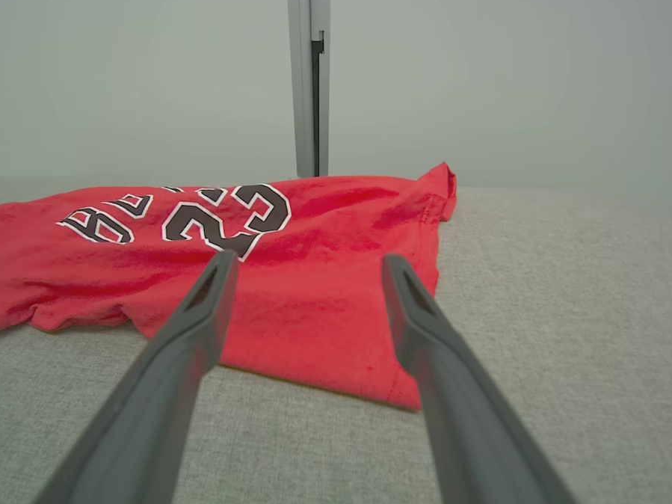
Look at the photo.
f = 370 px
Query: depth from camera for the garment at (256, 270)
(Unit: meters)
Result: 0.255 m
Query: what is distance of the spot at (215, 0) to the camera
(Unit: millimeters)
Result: 568 mm
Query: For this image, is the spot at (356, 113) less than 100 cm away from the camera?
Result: Yes
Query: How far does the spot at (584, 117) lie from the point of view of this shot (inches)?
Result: 24.4 in
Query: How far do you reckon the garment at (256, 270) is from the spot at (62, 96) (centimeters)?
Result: 72.5 cm
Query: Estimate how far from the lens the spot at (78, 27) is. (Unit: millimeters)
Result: 603 mm
